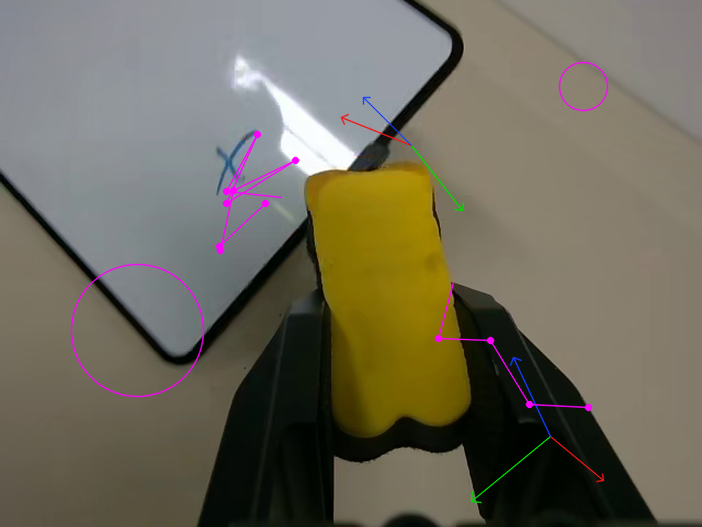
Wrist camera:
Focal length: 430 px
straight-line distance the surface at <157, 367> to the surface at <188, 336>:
20 millimetres
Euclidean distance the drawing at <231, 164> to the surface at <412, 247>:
146 millimetres
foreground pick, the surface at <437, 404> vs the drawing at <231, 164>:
the surface at <437, 404>
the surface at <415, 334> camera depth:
79 millimetres
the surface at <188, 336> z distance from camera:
204 millimetres
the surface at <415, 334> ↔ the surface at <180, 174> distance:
172 millimetres
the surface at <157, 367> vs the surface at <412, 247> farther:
the surface at <157, 367>
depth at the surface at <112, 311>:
209 millimetres
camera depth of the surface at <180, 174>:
212 millimetres
